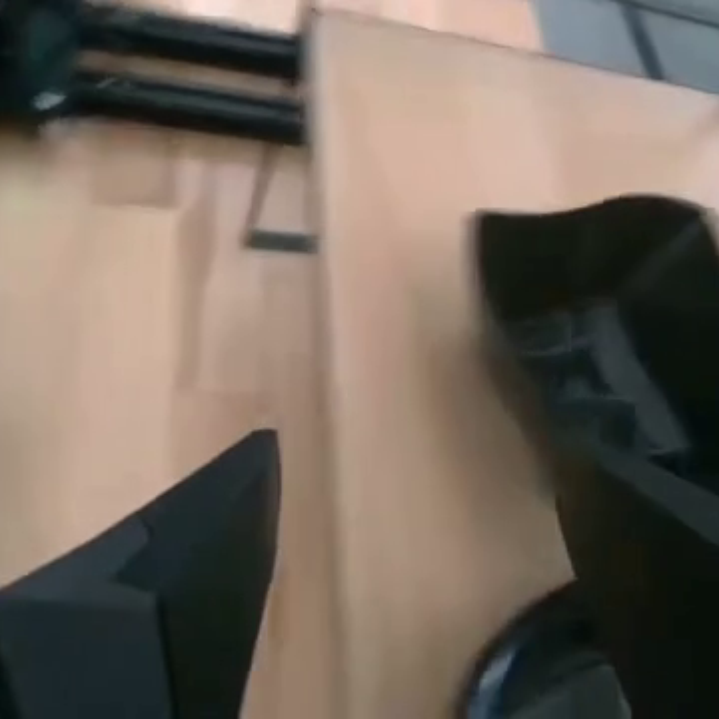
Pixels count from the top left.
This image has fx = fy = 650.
Operator: Is the black plate near column 648, row 360 positioned to the left or right of the gripper in this frame? Reply in plain English.
Robot: Relative to my fingers, the black plate near column 648, row 360 is on my right.
Operator: Find the distance between the black plate near column 648, row 360 and the camera. Reply in plain English.
Robot: From where the picture was taken, the black plate near column 648, row 360 is about 0.206 m away.
